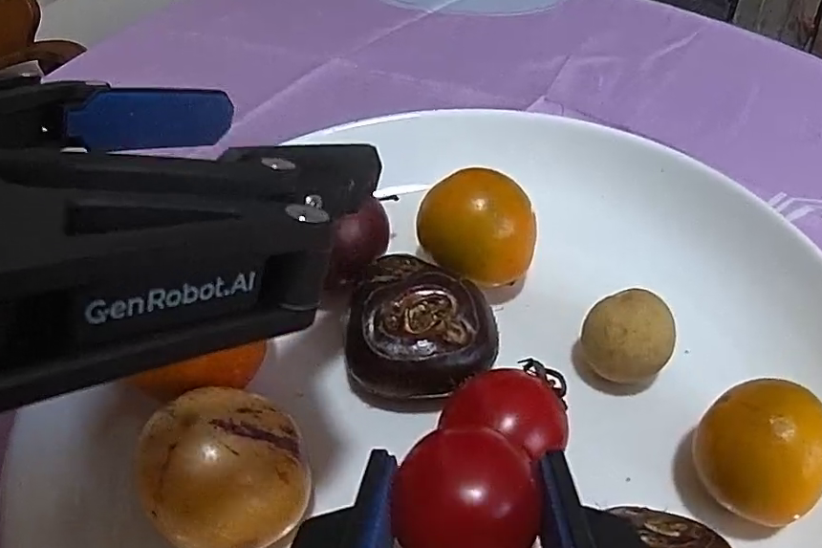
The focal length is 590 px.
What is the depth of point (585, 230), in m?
0.211
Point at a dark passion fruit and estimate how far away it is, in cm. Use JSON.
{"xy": [421, 331], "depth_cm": 15.9}
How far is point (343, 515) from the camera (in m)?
0.096
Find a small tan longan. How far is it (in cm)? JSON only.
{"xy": [629, 336], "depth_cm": 15.9}
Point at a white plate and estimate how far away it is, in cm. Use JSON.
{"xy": [809, 288], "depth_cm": 16.9}
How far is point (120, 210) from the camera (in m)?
0.067
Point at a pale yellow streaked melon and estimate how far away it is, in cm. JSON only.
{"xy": [221, 470], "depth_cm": 11.8}
